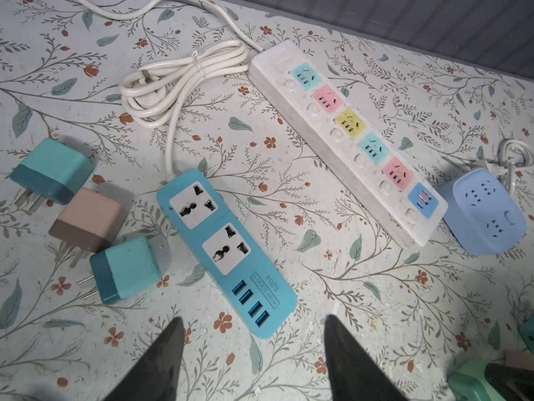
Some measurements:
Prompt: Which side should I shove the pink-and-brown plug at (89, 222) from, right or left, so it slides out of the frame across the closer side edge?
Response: right

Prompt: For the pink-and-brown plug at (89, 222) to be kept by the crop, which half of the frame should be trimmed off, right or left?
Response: right

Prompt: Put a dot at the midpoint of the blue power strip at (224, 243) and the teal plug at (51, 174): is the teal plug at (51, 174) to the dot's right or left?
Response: left

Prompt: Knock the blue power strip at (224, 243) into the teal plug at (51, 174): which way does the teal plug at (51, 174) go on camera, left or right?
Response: left

